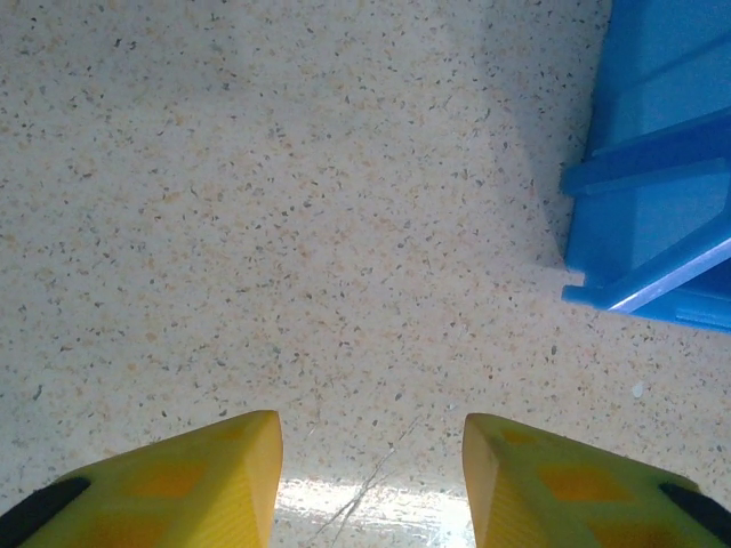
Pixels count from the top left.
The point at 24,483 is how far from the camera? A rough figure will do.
21 cm.
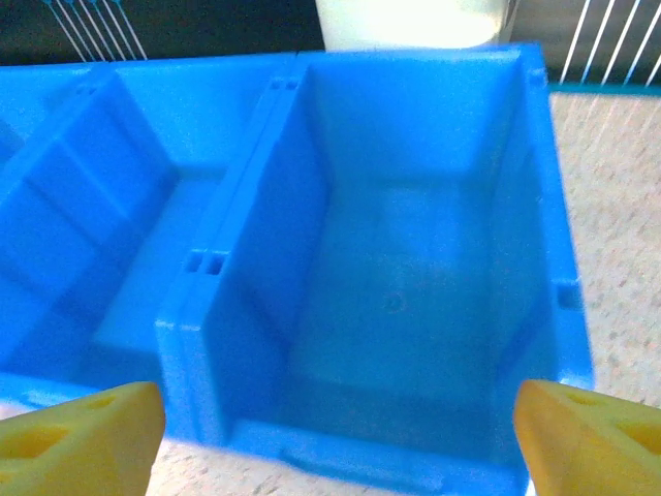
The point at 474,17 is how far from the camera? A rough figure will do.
24 cm.
